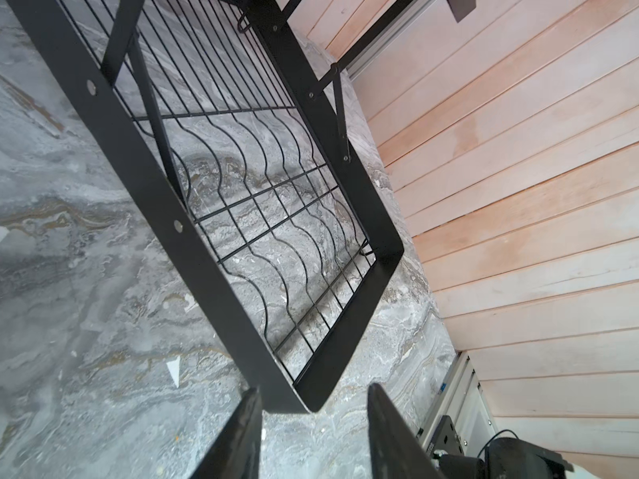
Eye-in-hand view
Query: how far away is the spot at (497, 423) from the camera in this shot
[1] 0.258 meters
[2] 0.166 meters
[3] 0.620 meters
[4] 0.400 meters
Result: [3] 0.620 meters
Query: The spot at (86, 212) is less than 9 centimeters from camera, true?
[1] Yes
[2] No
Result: [2] No
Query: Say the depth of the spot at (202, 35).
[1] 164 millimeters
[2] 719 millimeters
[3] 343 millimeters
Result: [3] 343 millimeters
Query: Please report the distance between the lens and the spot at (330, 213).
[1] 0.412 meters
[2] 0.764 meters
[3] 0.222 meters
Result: [1] 0.412 meters
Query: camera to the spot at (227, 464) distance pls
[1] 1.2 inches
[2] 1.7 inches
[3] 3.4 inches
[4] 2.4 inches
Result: [4] 2.4 inches
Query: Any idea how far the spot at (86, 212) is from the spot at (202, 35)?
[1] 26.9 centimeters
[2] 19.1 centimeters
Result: [1] 26.9 centimeters
